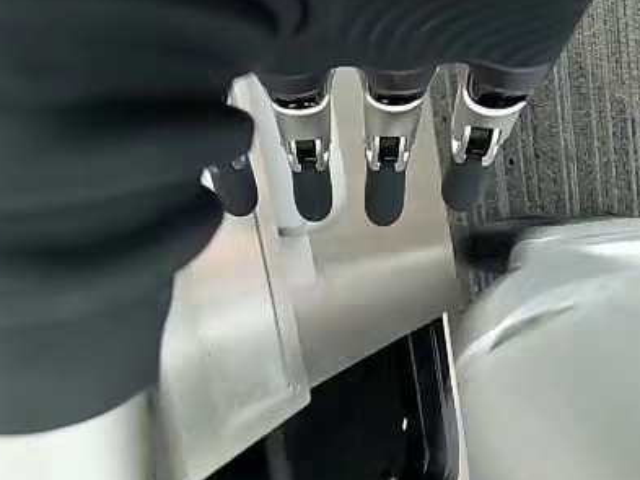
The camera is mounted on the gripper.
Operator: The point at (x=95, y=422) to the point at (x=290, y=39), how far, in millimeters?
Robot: ~59mm
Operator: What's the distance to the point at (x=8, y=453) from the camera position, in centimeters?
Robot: 7cm or so.
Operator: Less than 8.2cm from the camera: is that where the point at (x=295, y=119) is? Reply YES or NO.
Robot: NO
